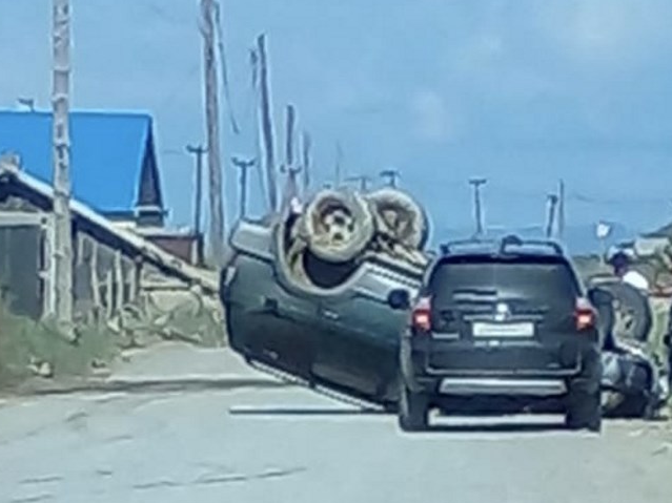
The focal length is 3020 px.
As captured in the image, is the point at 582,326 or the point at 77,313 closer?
the point at 582,326

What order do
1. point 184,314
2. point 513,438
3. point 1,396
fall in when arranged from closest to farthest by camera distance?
1. point 513,438
2. point 1,396
3. point 184,314

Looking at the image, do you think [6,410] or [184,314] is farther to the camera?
[184,314]

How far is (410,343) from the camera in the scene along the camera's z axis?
27.8 m

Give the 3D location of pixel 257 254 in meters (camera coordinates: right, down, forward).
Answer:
(-0.83, 0.03, 31.92)

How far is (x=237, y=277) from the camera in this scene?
32336mm

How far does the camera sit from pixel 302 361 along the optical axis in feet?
103

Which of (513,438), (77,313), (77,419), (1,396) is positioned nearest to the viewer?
(513,438)

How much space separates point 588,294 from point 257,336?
4.62 m

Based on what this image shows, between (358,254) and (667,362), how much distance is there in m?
3.43

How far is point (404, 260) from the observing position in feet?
103

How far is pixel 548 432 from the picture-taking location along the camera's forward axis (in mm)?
27900

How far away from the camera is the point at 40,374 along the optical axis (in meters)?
44.2

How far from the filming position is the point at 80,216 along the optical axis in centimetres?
6534

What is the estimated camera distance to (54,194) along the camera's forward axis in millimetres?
51062

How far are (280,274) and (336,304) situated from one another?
0.89m

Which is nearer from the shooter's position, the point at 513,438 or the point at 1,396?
the point at 513,438

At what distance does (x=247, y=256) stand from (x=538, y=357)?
556 cm

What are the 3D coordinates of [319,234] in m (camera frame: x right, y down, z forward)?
(-0.17, -0.17, 31.13)

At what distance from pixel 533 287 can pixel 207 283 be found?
39185 millimetres

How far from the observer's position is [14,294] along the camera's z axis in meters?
54.5

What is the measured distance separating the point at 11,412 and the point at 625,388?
8.01m

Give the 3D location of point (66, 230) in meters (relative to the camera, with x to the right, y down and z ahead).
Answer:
(-4.44, -0.35, 49.70)
